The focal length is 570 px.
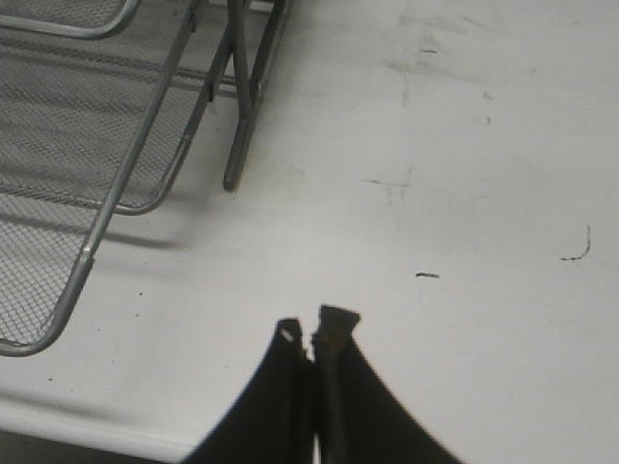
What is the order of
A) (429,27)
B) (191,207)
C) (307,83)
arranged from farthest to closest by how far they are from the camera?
(429,27)
(307,83)
(191,207)

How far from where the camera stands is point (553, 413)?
1.115 ft

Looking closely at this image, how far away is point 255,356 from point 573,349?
0.20m

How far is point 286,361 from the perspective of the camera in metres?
0.09

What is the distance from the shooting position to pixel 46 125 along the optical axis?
0.44m

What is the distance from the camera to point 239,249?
39.4 centimetres

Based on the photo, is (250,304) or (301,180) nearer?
(250,304)

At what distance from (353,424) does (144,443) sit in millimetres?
293

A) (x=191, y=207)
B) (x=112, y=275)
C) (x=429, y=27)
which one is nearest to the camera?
(x=112, y=275)

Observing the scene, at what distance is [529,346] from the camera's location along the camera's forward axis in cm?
36.0

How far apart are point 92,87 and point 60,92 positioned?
2.6 centimetres

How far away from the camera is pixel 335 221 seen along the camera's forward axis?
40.5 centimetres

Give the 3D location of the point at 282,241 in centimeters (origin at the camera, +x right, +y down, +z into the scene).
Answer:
(-1.9, 0.7, 39.7)

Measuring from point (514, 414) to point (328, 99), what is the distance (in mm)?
266

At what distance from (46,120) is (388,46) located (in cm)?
28.8

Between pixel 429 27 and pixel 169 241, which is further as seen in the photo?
pixel 429 27

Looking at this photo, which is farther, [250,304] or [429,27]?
[429,27]

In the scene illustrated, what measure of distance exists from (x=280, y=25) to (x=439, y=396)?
12.81 inches

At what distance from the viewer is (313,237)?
399 millimetres

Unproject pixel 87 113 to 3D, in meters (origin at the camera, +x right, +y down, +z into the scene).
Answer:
(-0.176, -0.094, 0.446)

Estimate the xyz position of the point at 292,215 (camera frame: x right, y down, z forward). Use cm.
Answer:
(-1.2, -1.2, 40.8)

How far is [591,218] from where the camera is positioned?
40.4 cm

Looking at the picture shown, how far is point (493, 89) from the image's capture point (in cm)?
46.4
